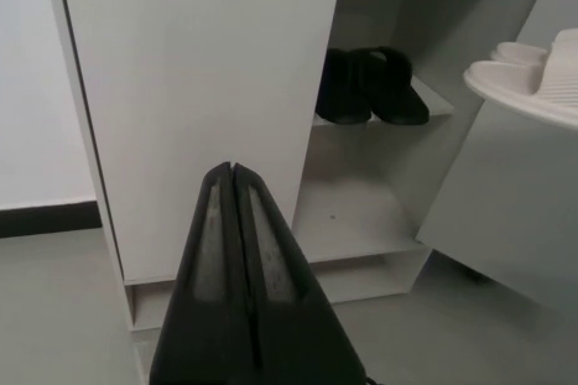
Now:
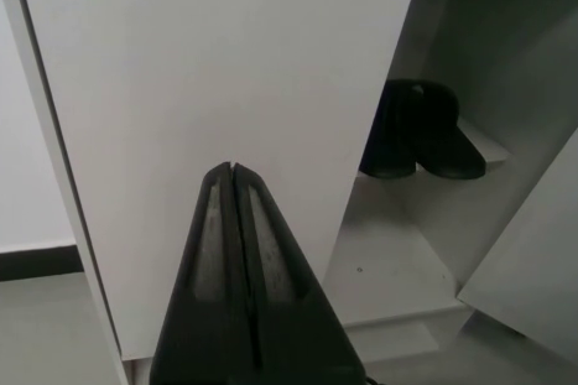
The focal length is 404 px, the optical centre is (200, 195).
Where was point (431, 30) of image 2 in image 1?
[394, 5]
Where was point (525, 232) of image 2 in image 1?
[466, 173]
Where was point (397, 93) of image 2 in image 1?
[359, 58]
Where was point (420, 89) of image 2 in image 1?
[378, 54]
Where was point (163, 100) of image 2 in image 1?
[154, 44]
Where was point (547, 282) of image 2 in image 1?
[485, 217]
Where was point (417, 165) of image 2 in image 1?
[372, 114]
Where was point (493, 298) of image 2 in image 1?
[444, 236]
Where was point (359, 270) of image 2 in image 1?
[332, 218]
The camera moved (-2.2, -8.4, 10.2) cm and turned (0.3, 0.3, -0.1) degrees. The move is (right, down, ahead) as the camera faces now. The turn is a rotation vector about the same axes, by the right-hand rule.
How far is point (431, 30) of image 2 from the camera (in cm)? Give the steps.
Match in image 1: (394, 5)
Lens distortion: small
Without the rotation = (394, 5) rotated by (-0.3, -0.3, 0.1) degrees = (391, 8)
Parallax in x = 391 − 431 = -40 px
Pixels from centre = 391 − 200 = 191 px
Depth = (focal length × move right − pixels from centre × move ahead) ÷ parallax = (404 × (-2.2) − 191 × 10.2) ÷ (-40) = (-888.8 − 1948.2) ÷ (-40) = -2837 ÷ (-40) = 70.9 cm
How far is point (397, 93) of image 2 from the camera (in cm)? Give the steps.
Match in image 1: (359, 58)
Lens distortion: small
Without the rotation = (359, 58) rotated by (-0.3, -0.3, 0.1) degrees = (357, 61)
Parallax in x = 357 − 397 = -40 px
Pixels from centre = 357 − 200 = 157 px
Depth = (focal length × move right − pixels from centre × move ahead) ÷ parallax = (404 × (-2.2) − 157 × 10.2) ÷ (-40) = (-888.8 − 1601.4) ÷ (-40) = -2490.2 ÷ (-40) = 62.3 cm
